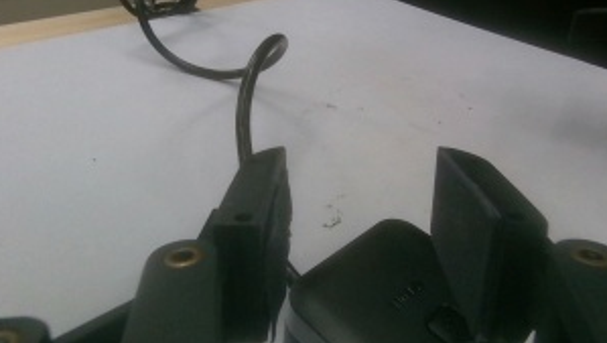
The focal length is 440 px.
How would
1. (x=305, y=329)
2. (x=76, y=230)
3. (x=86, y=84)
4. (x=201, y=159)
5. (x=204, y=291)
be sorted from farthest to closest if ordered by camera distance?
(x=86, y=84)
(x=201, y=159)
(x=76, y=230)
(x=305, y=329)
(x=204, y=291)

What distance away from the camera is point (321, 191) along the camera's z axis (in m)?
0.261

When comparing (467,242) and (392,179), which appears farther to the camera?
(392,179)

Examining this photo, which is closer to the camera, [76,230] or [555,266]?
[555,266]

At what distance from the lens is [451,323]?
12.7 cm

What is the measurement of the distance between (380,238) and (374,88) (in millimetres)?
247

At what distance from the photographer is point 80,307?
185mm

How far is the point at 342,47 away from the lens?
0.442 metres

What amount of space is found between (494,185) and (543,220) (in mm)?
12

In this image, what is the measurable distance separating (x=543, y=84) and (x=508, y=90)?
54 mm

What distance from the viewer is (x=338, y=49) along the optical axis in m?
0.437

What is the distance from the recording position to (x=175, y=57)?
1.163 ft

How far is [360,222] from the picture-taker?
0.802 feet

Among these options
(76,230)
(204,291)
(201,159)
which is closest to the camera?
(204,291)

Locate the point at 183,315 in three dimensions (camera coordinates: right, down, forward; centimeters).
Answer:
(-1.6, 1.9, 5.9)

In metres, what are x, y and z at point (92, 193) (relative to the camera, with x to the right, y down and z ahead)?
(-0.111, 0.012, 0.236)

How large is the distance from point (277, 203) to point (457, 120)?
302 mm

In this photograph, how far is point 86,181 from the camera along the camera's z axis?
0.796 feet

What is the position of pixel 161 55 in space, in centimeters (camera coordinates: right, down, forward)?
(-12.0, -9.8, 37.4)

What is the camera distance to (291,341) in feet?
0.445

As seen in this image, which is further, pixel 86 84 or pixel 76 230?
pixel 86 84

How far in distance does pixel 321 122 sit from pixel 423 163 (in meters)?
0.079

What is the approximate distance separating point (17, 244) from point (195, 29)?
283mm
